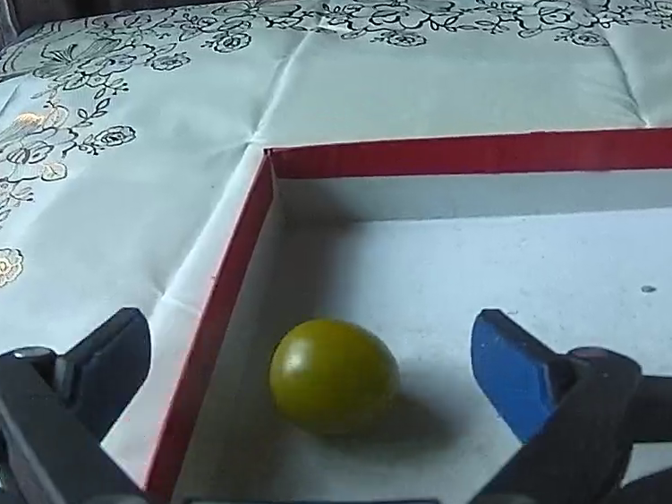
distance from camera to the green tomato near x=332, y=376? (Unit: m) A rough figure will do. 0.17
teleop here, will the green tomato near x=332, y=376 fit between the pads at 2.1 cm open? nope
